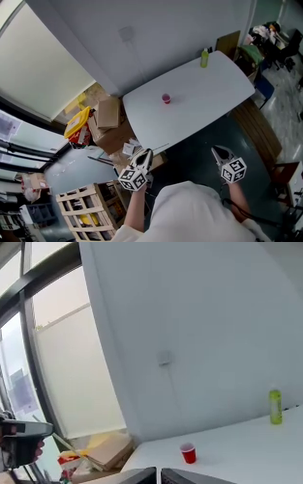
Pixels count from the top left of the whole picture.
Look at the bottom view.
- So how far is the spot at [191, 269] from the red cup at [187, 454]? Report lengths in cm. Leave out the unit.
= 110.1
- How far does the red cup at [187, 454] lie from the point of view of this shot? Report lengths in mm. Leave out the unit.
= 512
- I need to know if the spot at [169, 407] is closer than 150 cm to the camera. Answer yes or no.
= Yes.
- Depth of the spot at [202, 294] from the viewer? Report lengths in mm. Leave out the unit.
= 911
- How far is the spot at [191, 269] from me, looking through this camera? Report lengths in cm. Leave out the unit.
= 92.7
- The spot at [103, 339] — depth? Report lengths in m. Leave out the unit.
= 0.957
